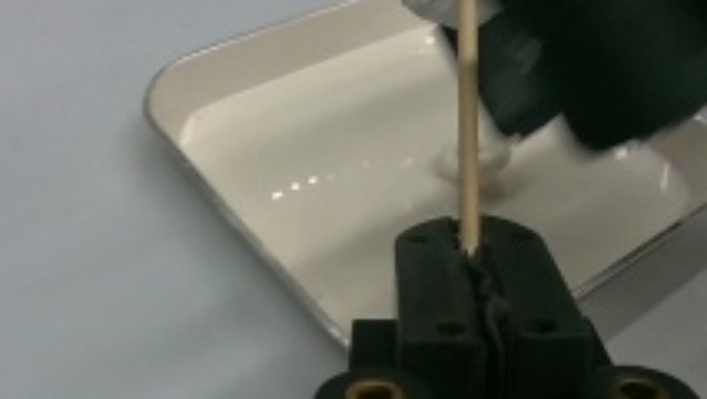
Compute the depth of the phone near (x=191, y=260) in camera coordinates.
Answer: I don't see the phone anywhere in the frame.
How much distance lies between the spot at (x=220, y=171) and the spot at (x=632, y=167), point to point?
Answer: It's about 138 millimeters.
Locate a white tray with one point.
Answer: (x=240, y=108)
Would you say the spot at (x=54, y=48) lies more than 200 millimeters from where the camera is? (Y/N)
Answer: Y
